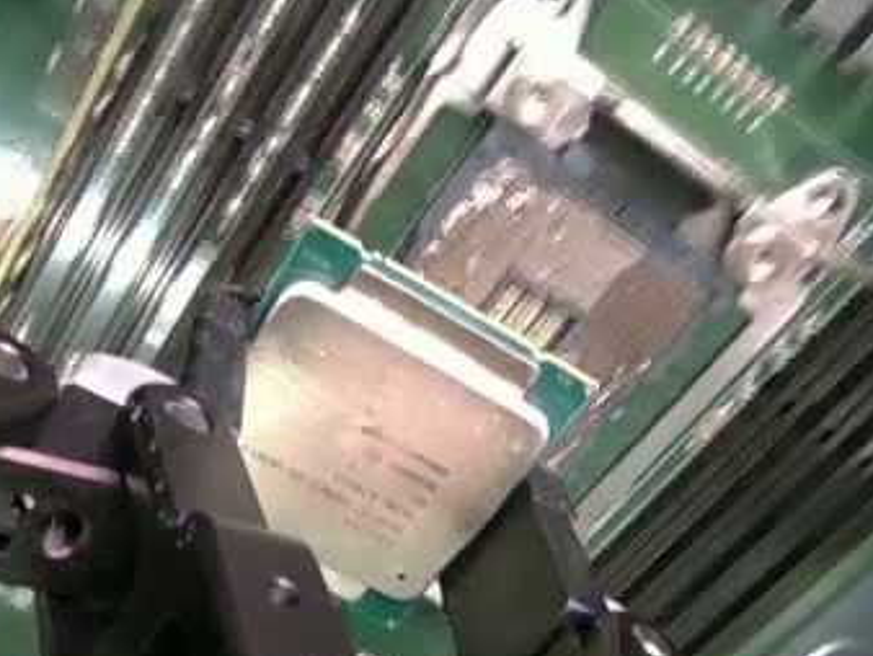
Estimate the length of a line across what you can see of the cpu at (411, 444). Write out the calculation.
True size ~ 4.3 cm
Edge pixels: (250, 346), (504, 500)
Apparent size = sqrt((504 - 250)**2 + (500 - 346)**2) = 297 px
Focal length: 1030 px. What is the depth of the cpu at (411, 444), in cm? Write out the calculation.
Distance from the camera = focal length * true size / apparent size = 1030 * 4.3 / 297 = 14.9 cm
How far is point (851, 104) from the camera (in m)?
0.156
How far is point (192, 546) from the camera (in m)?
0.092
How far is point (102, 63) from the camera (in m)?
0.157
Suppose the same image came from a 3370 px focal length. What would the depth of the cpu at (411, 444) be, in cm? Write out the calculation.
Distance from the camera = focal length * true size / apparent size = 3370 * 4.3 / 297 = 48.8 cm
